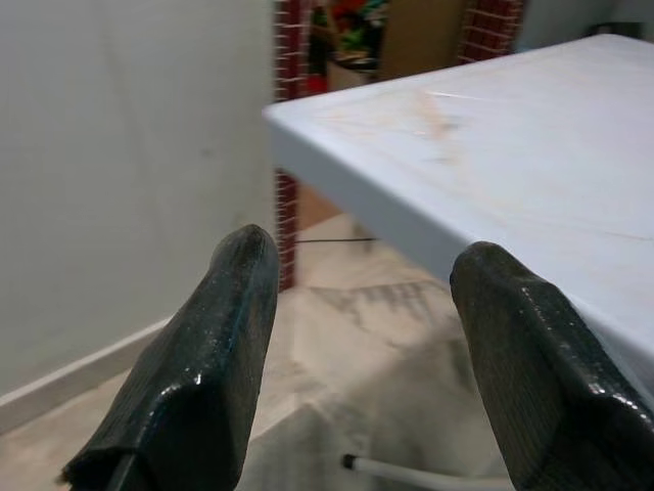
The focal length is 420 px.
Pixel x=194, y=155 sits 79.2cm from the camera.
The 3D distance between pixel x=468, y=118 and pixel x=371, y=302 comes to 81.3cm.
The direct distance between pixel x=180, y=225 and pixel x=194, y=155 works out to 14.7cm.
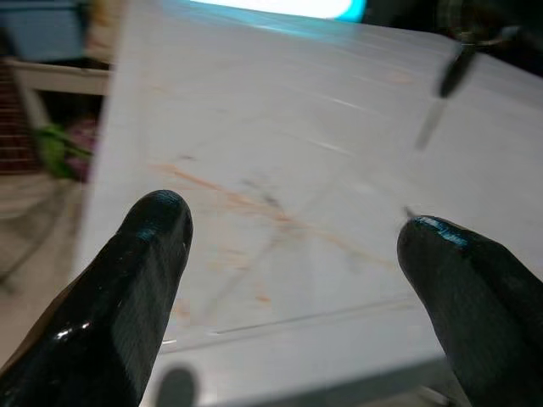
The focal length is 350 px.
Pixel x=33, y=73 sits 94.9cm from the camera.
The 3D distance between pixel x=236, y=119 and pixel x=330, y=308 comes to 19.1cm.
The direct distance between pixel x=33, y=73 and pixel x=489, y=188 works out to 113.5cm.
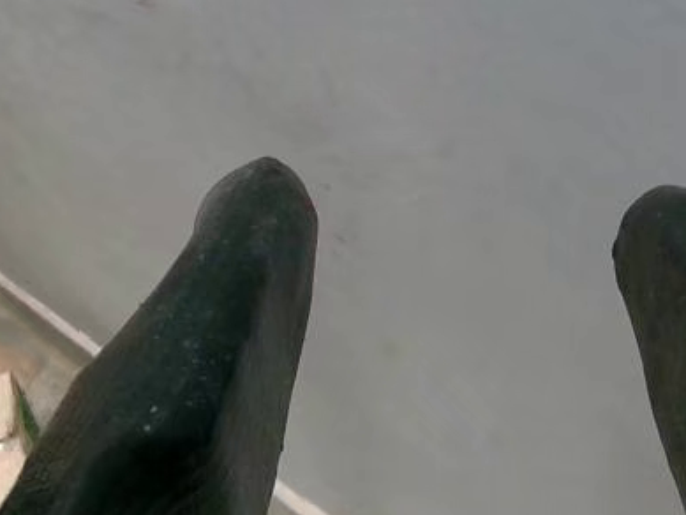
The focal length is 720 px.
Pixel x=482, y=37 sits 27.8cm from the camera.
The 3D distance between pixel x=482, y=37 and pixel x=619, y=134 comes to 6.8cm.
The direct distance between pixel x=119, y=71 and pixel x=362, y=120 works out to 22.4cm.
